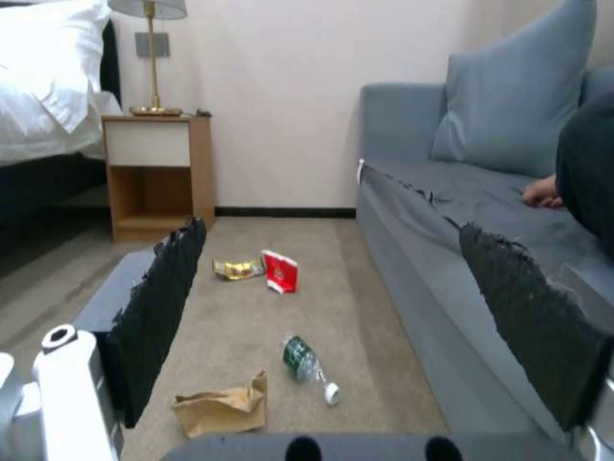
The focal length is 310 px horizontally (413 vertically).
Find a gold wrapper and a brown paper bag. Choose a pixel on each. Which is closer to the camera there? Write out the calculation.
Gold wrapper: at (248, 269), depth ≈ 122.0 cm
Brown paper bag: at (237, 408), depth ≈ 59.6 cm
Comparison: 59.6 < 122.0
Closer to the camera: brown paper bag
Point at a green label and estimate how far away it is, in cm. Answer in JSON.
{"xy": [297, 347], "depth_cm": 73.7}
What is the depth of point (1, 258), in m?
1.283
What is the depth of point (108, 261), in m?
1.279
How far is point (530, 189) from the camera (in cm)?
77.9
